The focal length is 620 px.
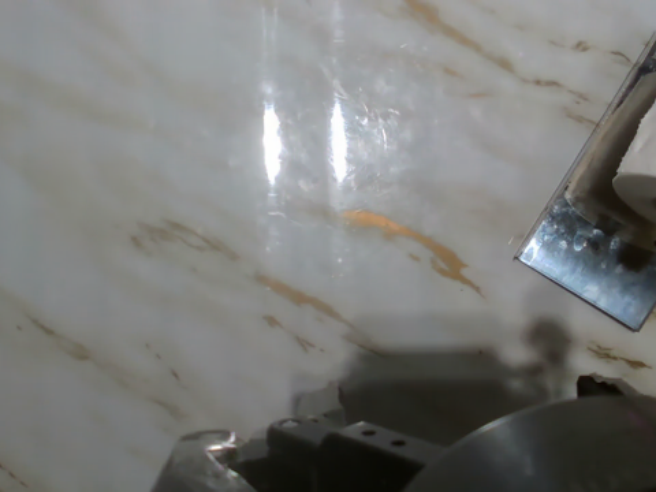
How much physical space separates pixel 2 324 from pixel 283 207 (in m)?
0.209

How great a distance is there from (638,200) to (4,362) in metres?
0.429

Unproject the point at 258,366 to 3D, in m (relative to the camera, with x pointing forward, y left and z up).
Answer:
(0.429, 0.048, -0.084)

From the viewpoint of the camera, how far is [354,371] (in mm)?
427

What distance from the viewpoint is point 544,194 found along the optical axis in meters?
0.420

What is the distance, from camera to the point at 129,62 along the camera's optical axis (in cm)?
42.9

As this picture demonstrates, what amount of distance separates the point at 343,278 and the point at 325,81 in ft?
0.444

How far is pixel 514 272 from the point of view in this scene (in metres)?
0.422

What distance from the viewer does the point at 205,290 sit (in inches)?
16.90

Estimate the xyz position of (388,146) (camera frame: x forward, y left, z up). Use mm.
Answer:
(424, -42, 68)

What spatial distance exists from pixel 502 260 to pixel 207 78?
0.238m

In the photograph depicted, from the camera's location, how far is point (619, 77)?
41.6 cm

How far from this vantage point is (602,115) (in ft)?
1.369

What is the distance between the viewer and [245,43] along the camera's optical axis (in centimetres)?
42.6

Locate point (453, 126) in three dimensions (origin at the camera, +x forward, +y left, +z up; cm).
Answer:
(42.2, -8.6, 8.2)

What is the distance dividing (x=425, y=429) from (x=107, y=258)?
24.9 centimetres

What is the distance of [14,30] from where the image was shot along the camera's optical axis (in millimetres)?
431

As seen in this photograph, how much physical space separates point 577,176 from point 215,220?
0.817ft
